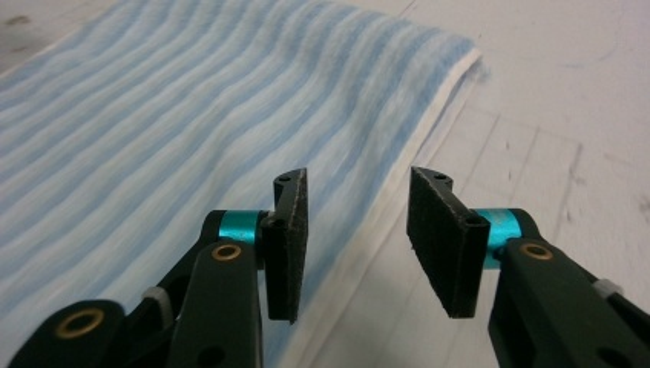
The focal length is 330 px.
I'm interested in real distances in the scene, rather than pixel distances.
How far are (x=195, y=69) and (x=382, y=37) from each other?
123 mm

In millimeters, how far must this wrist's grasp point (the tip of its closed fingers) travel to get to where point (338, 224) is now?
33

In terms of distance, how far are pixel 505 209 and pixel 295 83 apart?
15.2 centimetres

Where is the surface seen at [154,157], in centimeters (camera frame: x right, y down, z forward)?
(-8.9, -1.4, 17.4)

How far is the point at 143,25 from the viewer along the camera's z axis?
26.3 cm

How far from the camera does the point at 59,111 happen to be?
20.5 cm

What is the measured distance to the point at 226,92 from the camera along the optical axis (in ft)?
0.663

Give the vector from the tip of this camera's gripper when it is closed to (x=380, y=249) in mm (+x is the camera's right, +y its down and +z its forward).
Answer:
(14, 20, 24)

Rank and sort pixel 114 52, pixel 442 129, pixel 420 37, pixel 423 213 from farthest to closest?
pixel 114 52 > pixel 420 37 > pixel 442 129 > pixel 423 213

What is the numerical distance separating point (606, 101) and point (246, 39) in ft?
0.736

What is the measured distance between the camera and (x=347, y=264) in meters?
0.133

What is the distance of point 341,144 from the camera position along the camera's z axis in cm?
16.9

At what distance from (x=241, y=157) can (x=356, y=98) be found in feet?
0.239

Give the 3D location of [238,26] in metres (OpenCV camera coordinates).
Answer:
(-0.065, -0.118, 0.250)

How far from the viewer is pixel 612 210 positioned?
13.8 centimetres

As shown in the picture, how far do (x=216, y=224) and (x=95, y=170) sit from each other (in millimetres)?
129

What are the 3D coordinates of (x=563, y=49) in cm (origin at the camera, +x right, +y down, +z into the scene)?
(14.8, -8.3, 20.5)

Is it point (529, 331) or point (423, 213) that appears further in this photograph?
point (423, 213)

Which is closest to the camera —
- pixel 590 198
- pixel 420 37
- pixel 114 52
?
pixel 590 198

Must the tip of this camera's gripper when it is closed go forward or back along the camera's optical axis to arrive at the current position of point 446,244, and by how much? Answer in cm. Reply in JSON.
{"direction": "back", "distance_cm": 3.5}

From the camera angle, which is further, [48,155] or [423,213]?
[48,155]

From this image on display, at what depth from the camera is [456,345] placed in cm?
11.3

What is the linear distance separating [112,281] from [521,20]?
0.285m

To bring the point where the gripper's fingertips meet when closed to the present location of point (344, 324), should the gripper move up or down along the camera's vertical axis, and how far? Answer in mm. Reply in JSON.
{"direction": "down", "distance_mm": 44}

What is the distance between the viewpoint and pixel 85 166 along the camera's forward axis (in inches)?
6.81

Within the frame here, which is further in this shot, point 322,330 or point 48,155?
point 48,155

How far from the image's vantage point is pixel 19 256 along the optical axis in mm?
145
